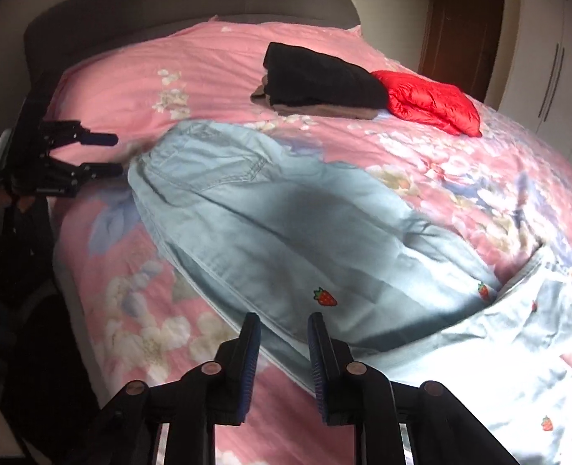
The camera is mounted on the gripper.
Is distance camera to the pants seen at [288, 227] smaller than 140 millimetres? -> nope
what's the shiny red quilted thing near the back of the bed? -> a folded puffer jacket
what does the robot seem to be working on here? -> it looks like it's folding clothes on a bed.
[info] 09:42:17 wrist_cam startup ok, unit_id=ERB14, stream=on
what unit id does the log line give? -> the unit id is ERB14.
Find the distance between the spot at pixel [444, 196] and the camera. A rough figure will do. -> 289 millimetres
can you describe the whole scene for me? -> a light blue denim garment with little strawberry designs is spread out on a bed with pink floral bedding. behind it are some folded clothes, including black and red ones. black gripper fingers show at the bottom, and another black gripper is on the left.
